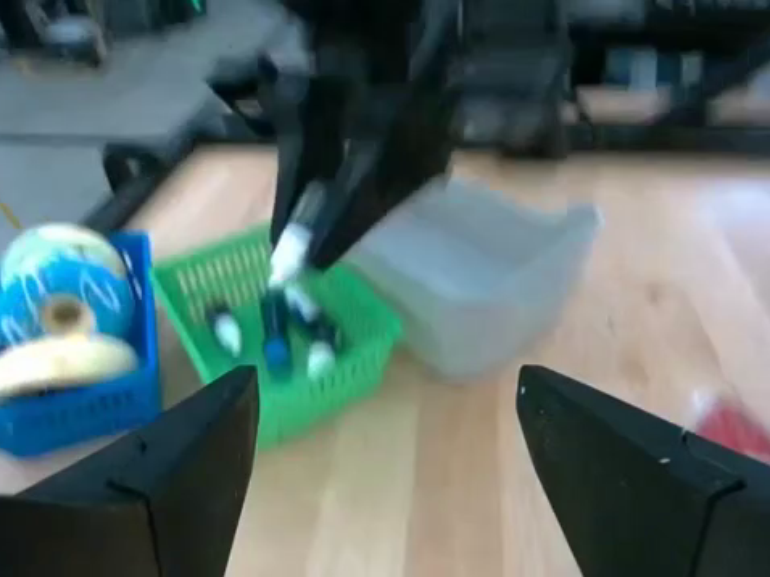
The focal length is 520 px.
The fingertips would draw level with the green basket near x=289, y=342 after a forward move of 0.234m.
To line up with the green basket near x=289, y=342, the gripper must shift left.
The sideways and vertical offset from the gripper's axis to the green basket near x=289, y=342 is 0.046m left and 0.102m down.
